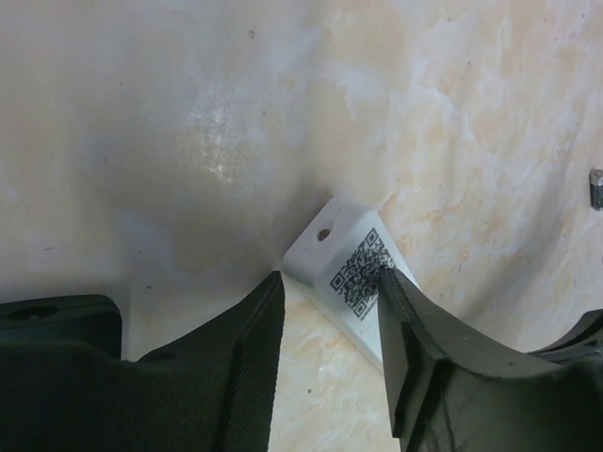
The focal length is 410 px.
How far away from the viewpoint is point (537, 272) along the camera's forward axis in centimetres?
30.0

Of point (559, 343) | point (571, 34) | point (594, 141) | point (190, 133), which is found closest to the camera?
point (190, 133)

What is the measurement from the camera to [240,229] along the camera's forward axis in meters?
0.138

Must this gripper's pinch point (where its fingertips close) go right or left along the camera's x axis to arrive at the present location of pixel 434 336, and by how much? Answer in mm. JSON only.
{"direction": "right", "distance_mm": 17}

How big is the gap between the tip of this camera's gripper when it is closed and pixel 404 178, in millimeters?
59

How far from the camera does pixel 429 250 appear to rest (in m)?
0.205

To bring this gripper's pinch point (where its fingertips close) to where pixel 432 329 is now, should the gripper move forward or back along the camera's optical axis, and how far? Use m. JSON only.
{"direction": "back", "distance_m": 0.054}

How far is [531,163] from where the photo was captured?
239mm

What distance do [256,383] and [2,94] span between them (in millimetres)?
84

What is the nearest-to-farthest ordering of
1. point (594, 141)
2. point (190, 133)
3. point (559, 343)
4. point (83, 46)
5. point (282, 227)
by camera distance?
point (83, 46), point (190, 133), point (282, 227), point (559, 343), point (594, 141)

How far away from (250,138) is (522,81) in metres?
0.161

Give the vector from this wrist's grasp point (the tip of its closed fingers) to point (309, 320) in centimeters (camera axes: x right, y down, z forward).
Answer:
(-0.9, 2.0, 2.3)

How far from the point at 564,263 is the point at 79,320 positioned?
0.360 metres

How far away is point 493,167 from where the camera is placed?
0.215m

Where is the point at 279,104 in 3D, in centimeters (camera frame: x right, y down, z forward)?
(-0.7, -3.9, 13.1)

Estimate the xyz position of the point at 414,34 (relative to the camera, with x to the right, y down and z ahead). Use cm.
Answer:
(4.3, -7.4, 15.2)

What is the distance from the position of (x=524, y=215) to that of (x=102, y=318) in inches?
9.79

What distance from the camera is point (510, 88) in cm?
20.0

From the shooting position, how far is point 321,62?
0.134 m

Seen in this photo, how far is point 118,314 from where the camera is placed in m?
0.112

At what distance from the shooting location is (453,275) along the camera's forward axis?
228 millimetres

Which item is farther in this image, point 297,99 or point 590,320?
point 590,320

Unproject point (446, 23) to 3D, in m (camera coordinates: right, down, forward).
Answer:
(0.059, -0.082, 0.160)

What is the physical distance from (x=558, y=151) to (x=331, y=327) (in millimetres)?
198

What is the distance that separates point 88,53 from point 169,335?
0.278 feet

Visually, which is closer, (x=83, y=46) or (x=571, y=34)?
(x=83, y=46)
